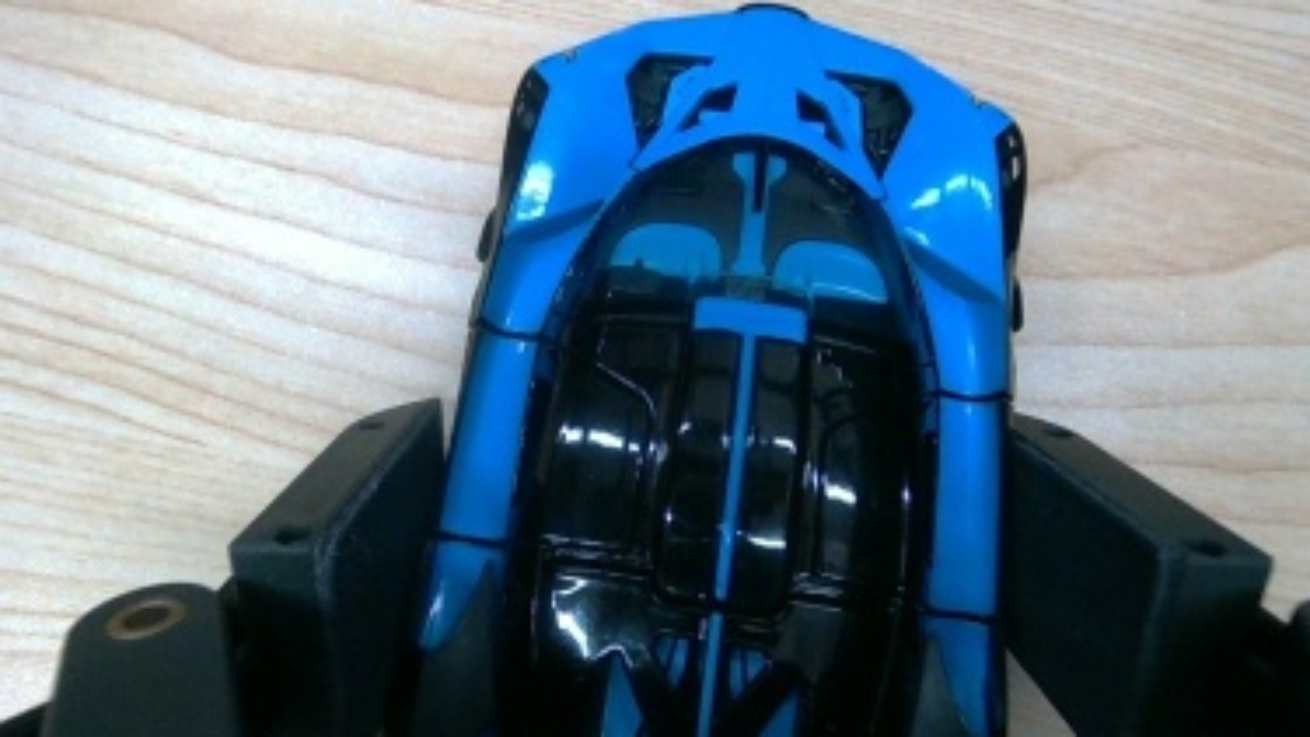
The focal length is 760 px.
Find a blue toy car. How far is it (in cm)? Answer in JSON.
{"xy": [710, 647], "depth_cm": 6.8}
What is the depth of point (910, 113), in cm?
8.8
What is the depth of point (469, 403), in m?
0.078
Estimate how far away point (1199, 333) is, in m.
0.115
